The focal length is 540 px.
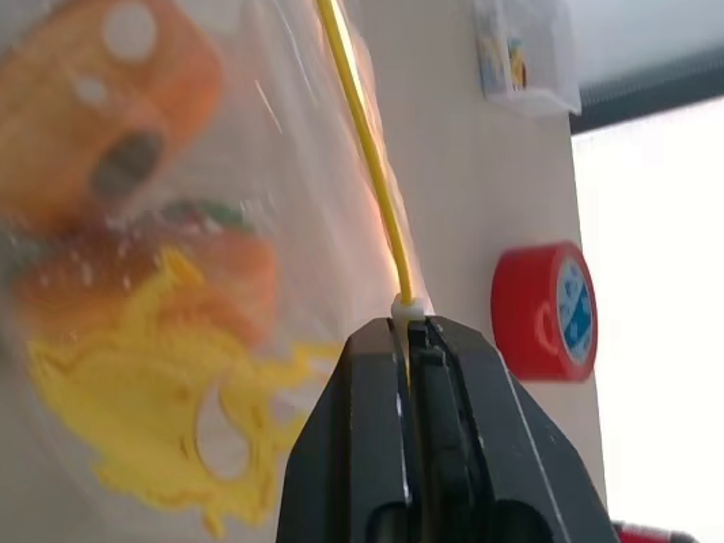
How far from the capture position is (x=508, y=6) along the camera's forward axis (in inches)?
17.09

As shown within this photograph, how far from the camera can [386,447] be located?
6.1 centimetres

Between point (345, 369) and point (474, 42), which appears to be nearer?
point (345, 369)

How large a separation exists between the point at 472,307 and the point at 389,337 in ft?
1.139

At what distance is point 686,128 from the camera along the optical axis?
0.798m

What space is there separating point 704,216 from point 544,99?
0.454 m

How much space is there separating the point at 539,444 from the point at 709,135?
0.897 metres

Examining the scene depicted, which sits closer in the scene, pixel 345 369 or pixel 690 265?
pixel 345 369

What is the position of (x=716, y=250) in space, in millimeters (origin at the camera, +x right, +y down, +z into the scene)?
(504, -30, 762)

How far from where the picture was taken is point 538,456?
61 millimetres

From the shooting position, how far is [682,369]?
2.531 ft

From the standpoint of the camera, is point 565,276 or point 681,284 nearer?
point 565,276

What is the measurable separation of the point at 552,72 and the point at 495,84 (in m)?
0.097

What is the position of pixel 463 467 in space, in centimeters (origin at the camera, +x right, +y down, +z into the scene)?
(1.2, 2.2, 6.1)

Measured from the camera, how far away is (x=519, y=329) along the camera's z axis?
0.435 meters

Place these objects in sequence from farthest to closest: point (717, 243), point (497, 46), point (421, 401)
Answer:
1. point (717, 243)
2. point (497, 46)
3. point (421, 401)

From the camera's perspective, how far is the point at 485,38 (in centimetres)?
43.7

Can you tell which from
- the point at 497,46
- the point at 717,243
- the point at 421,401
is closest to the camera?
the point at 421,401

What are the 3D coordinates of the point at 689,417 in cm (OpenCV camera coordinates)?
(46.6, 20.8, 76.0)

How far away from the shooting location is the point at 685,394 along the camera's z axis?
766mm

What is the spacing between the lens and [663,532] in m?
0.417

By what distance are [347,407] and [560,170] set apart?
62.3cm

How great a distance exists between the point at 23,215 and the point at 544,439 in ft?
0.458
